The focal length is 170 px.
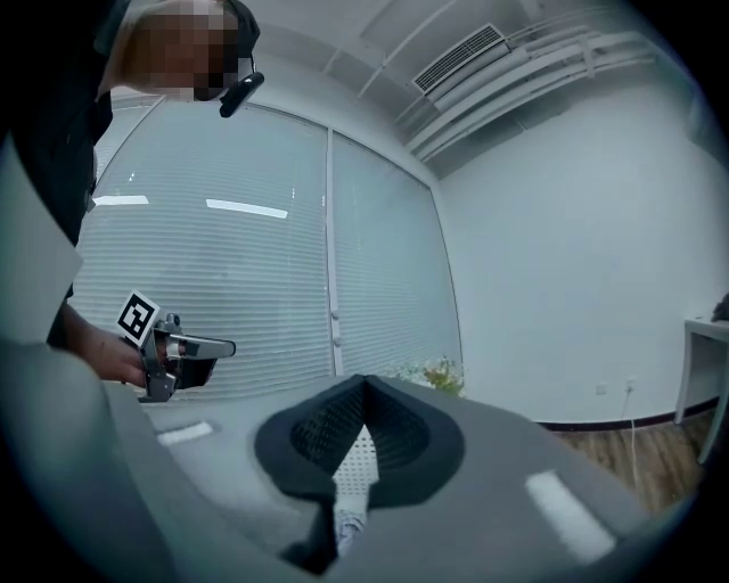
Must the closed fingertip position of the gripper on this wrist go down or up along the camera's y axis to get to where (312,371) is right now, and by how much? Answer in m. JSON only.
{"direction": "down", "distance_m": 0.258}

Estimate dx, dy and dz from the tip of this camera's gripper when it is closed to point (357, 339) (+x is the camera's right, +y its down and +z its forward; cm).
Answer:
(-3.0, 16.3, 63.9)

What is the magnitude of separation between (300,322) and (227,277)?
30.7cm

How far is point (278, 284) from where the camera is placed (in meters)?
0.601

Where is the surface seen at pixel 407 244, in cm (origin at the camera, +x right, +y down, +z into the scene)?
(27.8, -31.2, 110.9)

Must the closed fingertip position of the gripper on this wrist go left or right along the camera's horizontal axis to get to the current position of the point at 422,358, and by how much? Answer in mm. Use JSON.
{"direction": "right", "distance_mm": 352}

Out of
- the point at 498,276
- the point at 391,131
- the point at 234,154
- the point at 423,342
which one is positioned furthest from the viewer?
the point at 391,131

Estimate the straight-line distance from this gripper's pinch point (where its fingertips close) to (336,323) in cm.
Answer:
58.8

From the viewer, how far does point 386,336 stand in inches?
33.48

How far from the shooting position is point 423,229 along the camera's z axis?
4.210 feet

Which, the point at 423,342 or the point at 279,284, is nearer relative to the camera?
the point at 279,284

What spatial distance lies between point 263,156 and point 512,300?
189.7cm

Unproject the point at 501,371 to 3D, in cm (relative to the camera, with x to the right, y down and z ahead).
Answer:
(112.5, 66.7, 112.9)

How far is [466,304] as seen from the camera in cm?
140.2

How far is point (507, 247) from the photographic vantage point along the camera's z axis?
1.203 meters

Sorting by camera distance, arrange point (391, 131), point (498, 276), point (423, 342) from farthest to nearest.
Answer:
point (391, 131) → point (498, 276) → point (423, 342)

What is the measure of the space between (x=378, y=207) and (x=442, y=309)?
33.37 inches

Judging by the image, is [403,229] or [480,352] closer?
[403,229]

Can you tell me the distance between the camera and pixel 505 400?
105.7cm

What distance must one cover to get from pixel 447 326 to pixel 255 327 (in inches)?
48.03

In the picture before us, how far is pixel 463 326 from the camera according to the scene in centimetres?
134.8

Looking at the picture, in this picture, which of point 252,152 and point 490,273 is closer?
point 252,152

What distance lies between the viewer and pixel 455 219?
5.203ft

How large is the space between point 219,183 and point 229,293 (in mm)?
458

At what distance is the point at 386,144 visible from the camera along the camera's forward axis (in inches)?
49.97

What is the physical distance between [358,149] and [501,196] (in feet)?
4.355

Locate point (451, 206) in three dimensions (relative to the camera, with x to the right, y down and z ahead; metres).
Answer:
(0.916, -0.899, 1.617)
